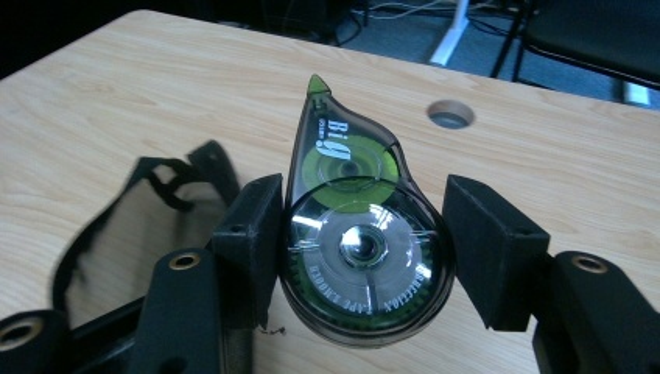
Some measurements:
sensor-to-spot at pixel [509, 44] distance	88.6 centimeters
farther object (the correction tape dispenser at [361, 250] | the pouch at [133, 217])	the pouch
camera-to-spot at pixel [259, 293] distance	7.5 centimeters
the spot at pixel [419, 254] depth value	7.9 centimeters
